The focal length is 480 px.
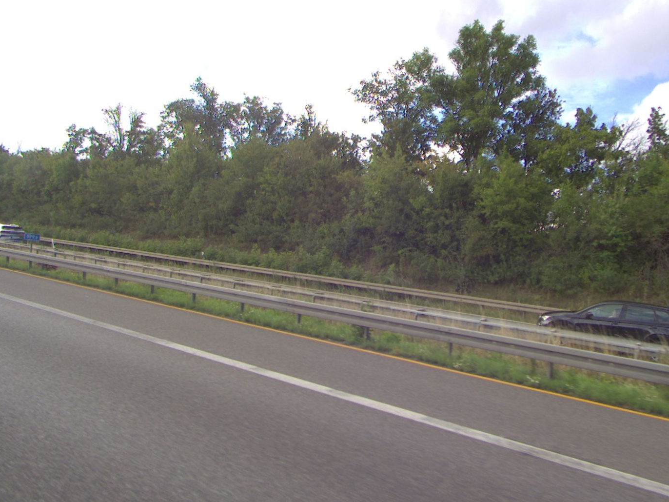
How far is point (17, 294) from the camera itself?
1186 centimetres

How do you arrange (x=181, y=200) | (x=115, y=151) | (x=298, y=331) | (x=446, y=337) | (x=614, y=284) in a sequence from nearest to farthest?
1. (x=446, y=337)
2. (x=298, y=331)
3. (x=614, y=284)
4. (x=181, y=200)
5. (x=115, y=151)

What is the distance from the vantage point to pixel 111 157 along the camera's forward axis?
52782mm

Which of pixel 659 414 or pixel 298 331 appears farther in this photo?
pixel 298 331

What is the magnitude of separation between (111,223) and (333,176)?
23.4 m

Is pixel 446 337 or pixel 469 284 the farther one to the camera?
pixel 469 284

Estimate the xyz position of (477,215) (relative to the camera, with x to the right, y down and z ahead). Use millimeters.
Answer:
(8371, -1963, 27773)

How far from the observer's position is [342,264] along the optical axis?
28.3 metres

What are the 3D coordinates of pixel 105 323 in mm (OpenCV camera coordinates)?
(-4275, 1316, 9263)

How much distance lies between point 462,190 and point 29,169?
2048 inches

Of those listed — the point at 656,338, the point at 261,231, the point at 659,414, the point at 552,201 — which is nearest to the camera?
the point at 659,414

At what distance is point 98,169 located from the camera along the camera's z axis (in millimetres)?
47198

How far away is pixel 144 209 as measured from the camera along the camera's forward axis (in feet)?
152

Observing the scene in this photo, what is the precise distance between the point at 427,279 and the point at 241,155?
19121mm

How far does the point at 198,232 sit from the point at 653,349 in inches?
1363

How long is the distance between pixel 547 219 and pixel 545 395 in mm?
20916

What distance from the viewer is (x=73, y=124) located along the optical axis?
272ft

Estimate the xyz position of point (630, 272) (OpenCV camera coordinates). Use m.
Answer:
(14.63, 1.00, 22.82)

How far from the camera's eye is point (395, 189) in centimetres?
3080

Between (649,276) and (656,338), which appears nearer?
(656,338)

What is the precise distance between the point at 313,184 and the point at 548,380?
28.7 m

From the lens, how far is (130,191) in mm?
47702

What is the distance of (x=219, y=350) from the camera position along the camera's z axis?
8.00 meters
